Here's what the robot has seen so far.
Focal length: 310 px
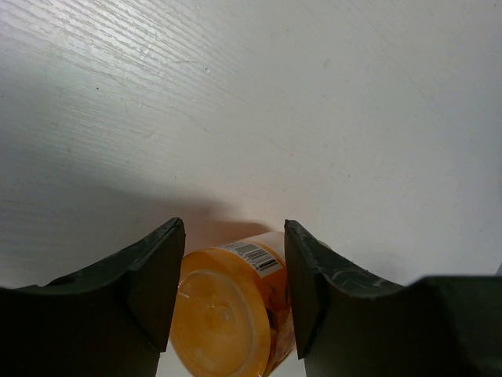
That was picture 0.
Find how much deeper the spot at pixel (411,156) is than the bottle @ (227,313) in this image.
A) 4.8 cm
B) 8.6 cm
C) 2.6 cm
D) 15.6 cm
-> D
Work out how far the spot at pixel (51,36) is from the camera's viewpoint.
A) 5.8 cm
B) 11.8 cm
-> B
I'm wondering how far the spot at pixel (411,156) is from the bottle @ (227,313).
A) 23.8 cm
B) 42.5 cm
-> A
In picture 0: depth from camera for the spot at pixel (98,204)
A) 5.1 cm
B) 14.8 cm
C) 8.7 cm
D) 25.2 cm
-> B
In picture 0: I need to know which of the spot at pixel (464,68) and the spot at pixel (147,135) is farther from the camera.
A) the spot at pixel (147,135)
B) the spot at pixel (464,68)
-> B
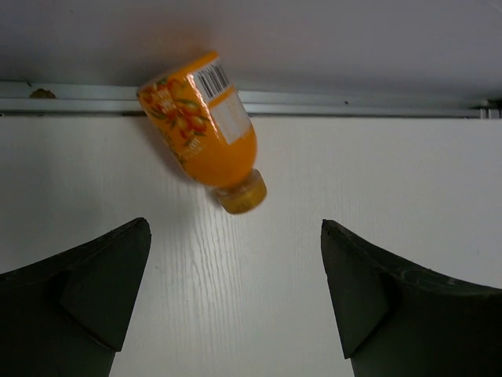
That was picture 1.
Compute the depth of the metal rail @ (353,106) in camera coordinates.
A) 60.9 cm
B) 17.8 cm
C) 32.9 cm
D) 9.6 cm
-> C
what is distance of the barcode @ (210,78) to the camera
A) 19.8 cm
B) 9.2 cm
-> A
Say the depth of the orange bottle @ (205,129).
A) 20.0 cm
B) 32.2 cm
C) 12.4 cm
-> A
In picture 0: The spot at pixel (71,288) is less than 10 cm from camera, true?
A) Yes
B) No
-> A
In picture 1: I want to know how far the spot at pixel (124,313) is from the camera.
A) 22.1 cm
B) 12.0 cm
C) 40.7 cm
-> B
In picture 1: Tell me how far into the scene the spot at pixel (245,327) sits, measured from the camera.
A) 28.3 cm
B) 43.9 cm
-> A
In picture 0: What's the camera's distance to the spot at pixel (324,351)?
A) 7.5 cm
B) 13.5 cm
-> A
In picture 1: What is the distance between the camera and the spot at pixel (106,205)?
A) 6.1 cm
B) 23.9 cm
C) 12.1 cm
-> B
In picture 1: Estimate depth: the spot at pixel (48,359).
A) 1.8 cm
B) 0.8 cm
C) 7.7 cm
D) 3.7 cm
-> C
